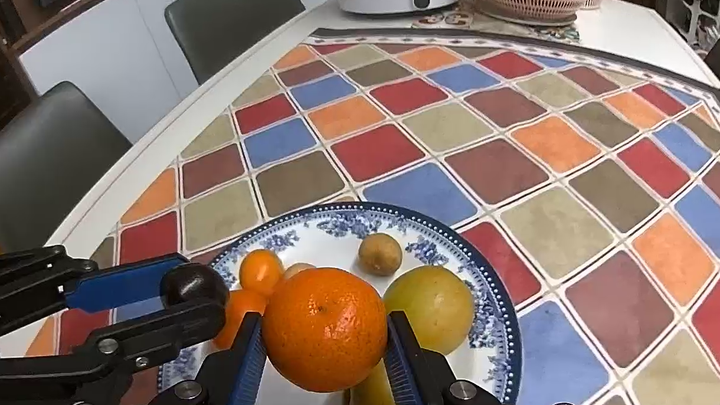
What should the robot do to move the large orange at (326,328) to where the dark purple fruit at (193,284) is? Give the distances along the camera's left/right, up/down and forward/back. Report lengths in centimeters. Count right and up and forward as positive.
[-5.3, 0.5, 4.0]
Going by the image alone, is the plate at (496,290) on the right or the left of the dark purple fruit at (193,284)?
right
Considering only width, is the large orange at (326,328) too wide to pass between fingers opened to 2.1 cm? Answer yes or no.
Yes
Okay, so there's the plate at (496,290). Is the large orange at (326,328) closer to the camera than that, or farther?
closer
